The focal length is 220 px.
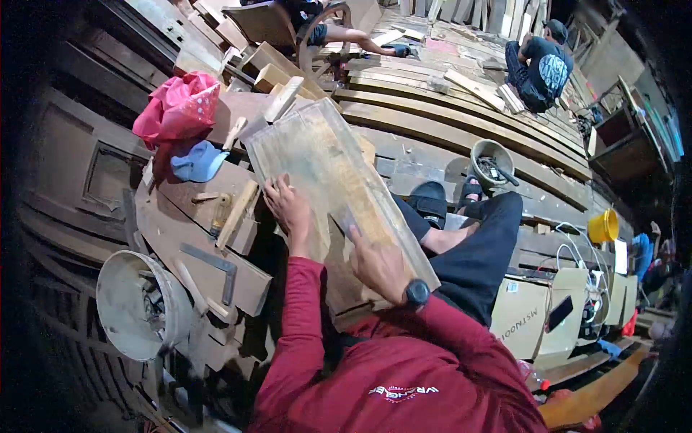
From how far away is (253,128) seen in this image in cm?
58.1

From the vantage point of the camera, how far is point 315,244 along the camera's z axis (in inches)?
19.79

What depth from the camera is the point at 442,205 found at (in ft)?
2.057

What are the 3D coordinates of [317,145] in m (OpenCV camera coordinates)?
(-0.092, -0.172, 0.541)

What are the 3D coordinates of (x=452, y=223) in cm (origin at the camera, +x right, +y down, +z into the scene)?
(34.9, 4.0, 72.7)

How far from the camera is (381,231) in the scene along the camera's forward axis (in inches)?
19.93

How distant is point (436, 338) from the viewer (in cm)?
35.8

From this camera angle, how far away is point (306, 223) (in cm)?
46.4

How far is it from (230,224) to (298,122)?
32.8 cm

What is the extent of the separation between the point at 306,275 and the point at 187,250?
409 millimetres

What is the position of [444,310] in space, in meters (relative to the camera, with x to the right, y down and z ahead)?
(0.172, 0.185, 0.366)

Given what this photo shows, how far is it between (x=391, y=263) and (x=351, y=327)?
21.0 centimetres

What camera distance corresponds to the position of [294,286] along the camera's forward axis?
1.400ft

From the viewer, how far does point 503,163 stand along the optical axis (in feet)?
3.608

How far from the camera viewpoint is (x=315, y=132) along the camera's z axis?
0.548 m

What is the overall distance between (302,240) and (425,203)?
0.373m

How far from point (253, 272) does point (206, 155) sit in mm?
434
